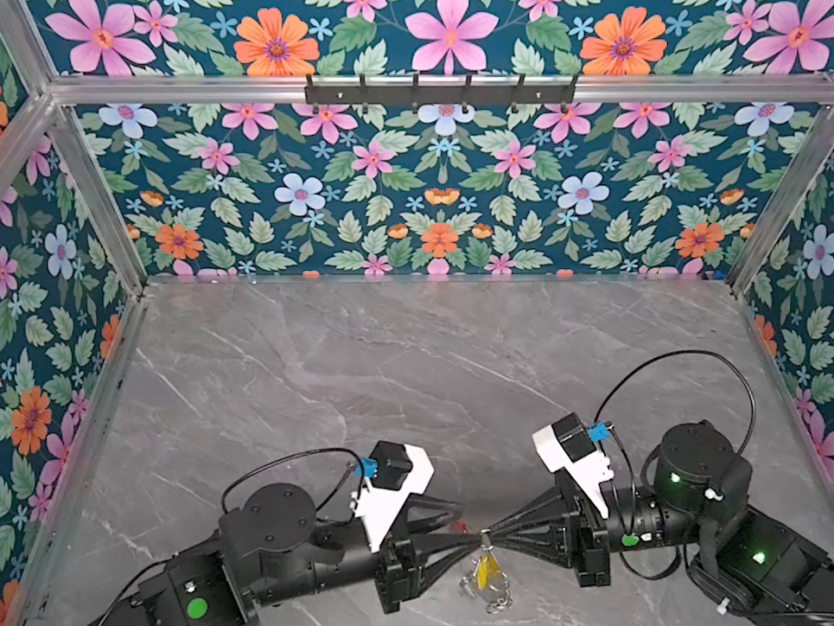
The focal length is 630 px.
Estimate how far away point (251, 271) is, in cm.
125.6
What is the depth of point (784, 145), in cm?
105.0
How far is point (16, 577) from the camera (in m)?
0.911
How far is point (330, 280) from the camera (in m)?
1.254
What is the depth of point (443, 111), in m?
0.999
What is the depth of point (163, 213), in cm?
115.2
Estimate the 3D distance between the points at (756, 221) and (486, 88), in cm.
58.9
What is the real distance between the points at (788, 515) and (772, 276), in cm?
46.6
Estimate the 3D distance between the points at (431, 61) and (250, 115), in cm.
29.7
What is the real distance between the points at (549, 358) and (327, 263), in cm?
46.0
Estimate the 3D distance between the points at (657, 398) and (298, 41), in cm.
79.4
